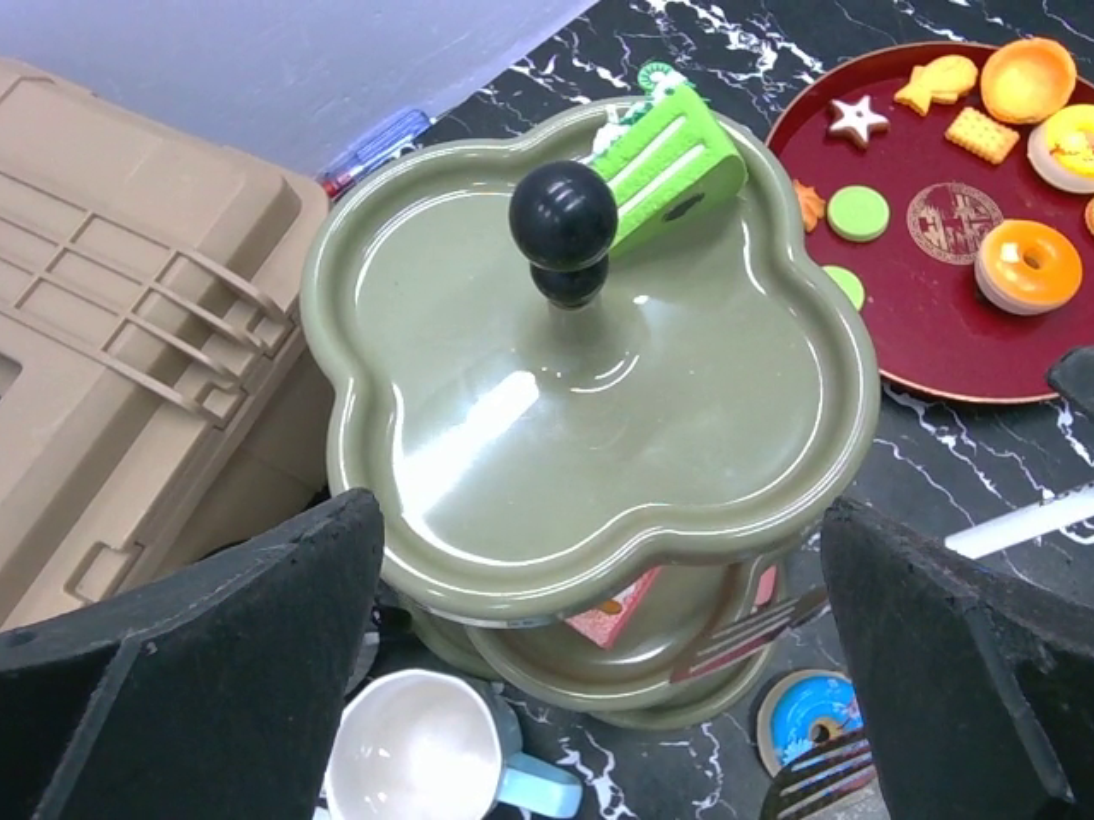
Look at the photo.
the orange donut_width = 7.2 cm
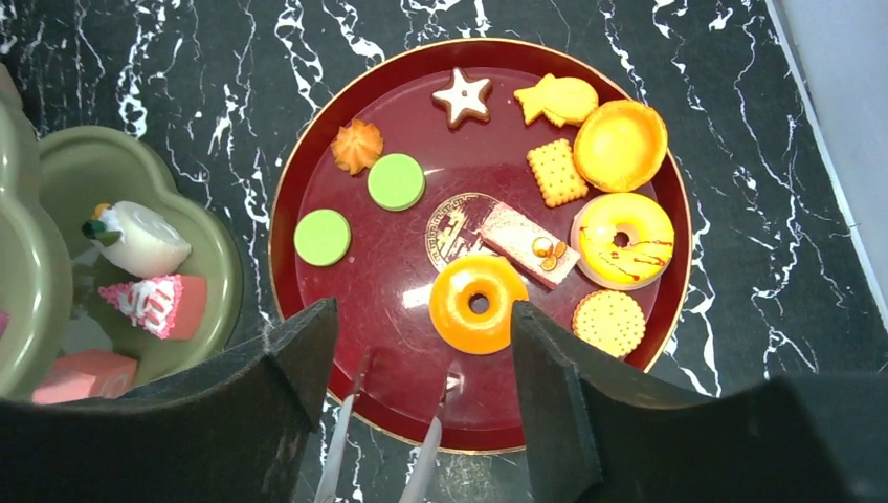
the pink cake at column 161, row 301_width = 4.1 cm
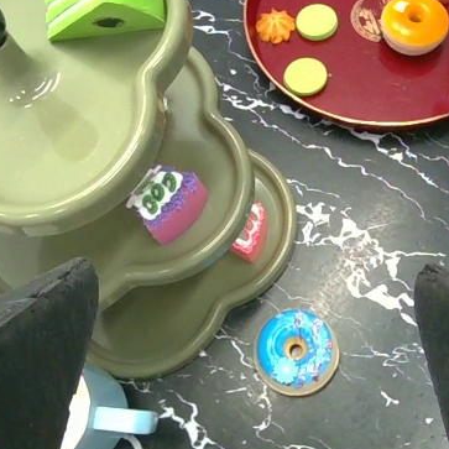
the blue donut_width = 6.5 cm
